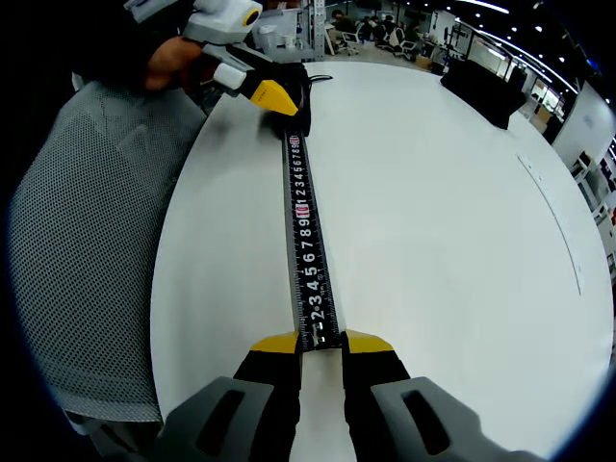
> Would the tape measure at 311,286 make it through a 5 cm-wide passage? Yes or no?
yes
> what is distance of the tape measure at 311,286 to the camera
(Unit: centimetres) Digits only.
12.6
